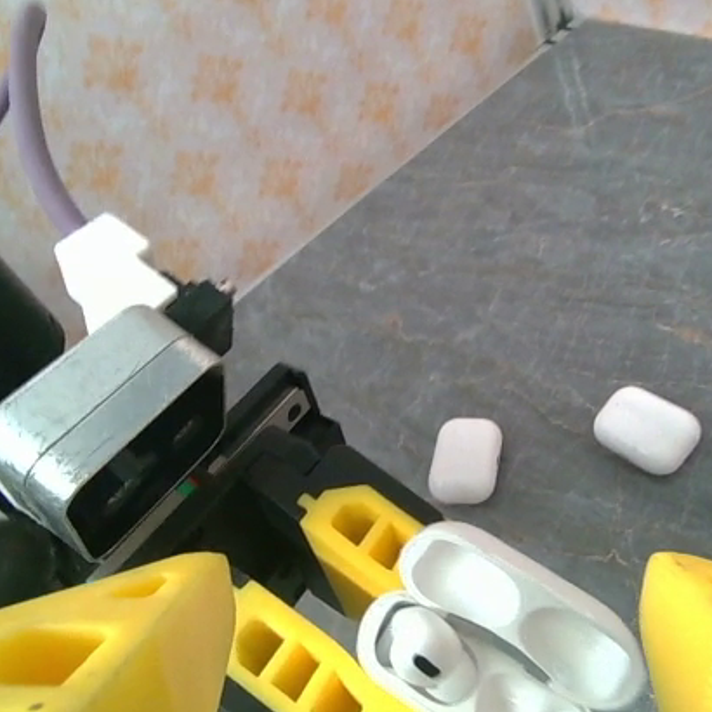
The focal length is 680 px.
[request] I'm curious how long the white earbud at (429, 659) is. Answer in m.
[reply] 0.022 m.
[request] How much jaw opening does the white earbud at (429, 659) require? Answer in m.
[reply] 0.015 m.
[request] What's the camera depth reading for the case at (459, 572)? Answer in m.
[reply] 0.158 m.
